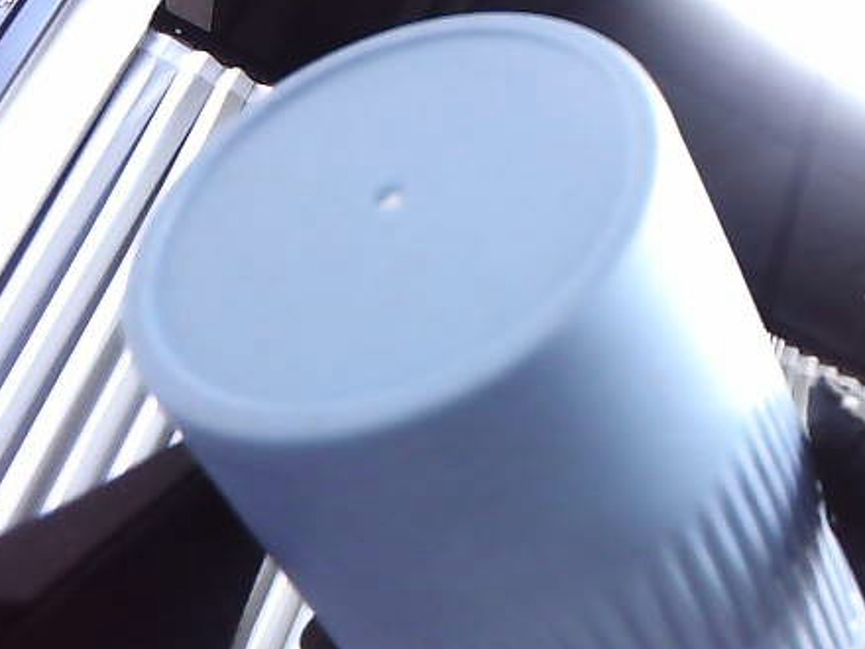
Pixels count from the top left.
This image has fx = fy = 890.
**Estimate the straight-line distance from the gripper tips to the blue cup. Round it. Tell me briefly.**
Roughly 6 centimeters.

